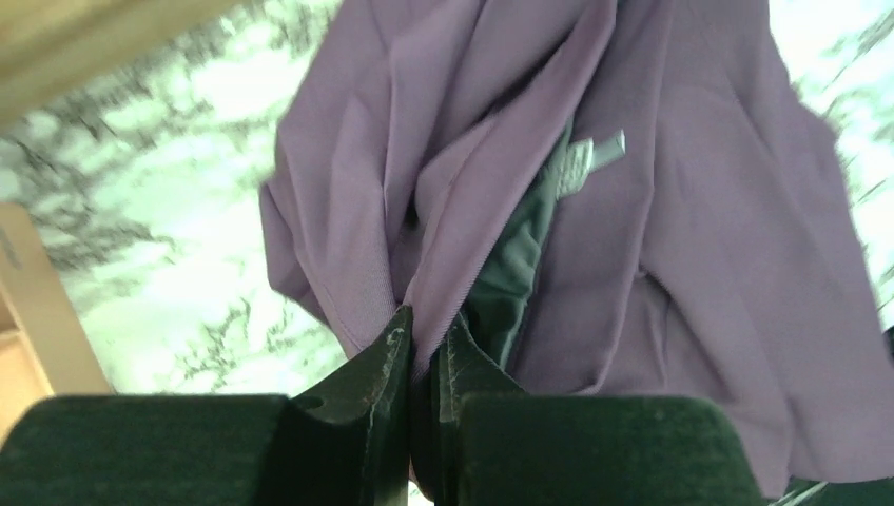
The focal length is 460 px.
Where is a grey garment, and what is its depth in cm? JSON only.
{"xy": [702, 300], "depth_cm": 25.4}
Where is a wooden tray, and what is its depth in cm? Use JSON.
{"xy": [47, 361], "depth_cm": 24.5}
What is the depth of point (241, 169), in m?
0.297
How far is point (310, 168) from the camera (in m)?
0.256
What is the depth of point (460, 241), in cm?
13.7
